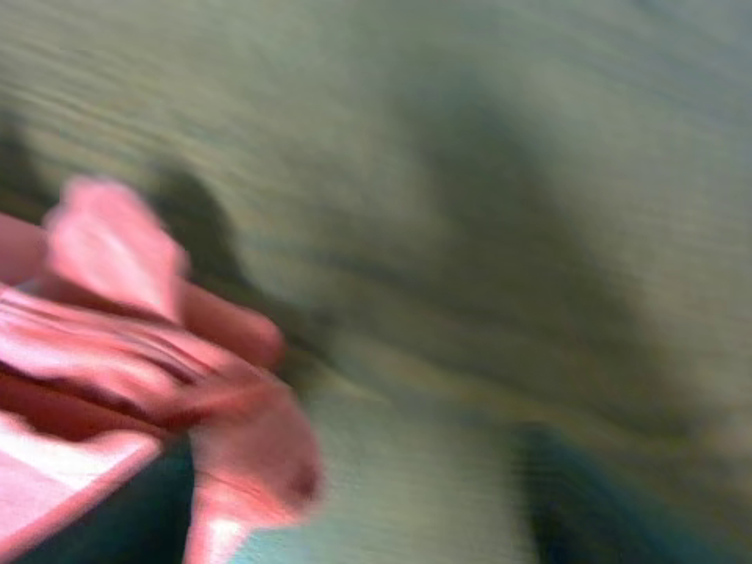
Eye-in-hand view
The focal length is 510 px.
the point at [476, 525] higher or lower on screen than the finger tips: Lower
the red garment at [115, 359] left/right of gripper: Left
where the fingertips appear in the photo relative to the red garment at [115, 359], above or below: Below
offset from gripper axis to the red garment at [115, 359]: Left by 7.8 cm / down by 2.1 cm
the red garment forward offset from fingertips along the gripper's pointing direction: 6.6 cm
